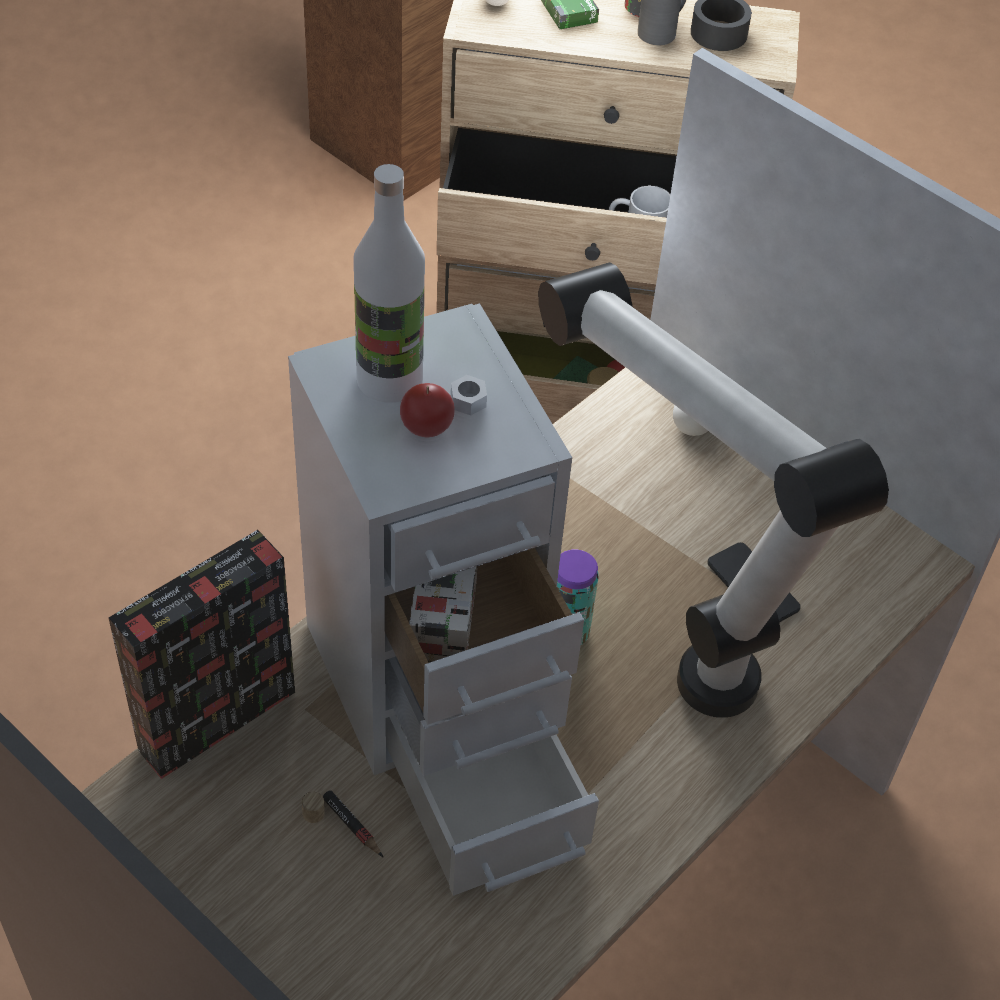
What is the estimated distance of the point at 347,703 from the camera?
89.70 inches

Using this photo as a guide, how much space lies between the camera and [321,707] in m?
2.312

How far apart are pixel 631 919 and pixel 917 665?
0.829 metres

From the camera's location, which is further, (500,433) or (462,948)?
(462,948)

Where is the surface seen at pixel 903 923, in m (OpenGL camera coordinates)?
(0.678, -0.711, -2.876)

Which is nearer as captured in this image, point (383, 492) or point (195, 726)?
point (383, 492)

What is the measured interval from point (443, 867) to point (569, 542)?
569mm

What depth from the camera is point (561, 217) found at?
9.787 feet

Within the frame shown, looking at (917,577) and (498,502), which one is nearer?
(498,502)

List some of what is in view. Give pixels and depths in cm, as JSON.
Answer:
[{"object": "box", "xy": [206, 652], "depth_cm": 210.9}, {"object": "marker", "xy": [351, 821], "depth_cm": 218.9}]

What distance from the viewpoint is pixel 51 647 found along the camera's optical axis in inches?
123.80

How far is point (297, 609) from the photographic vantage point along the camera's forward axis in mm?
3224

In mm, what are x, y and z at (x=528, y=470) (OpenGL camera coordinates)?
(31, 32, -1887)

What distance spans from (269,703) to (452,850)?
0.381 meters

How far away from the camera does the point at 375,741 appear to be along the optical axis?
2.185 meters

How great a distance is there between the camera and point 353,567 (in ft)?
6.500

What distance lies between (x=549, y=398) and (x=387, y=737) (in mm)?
1327

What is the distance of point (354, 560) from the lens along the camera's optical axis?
1.964 metres
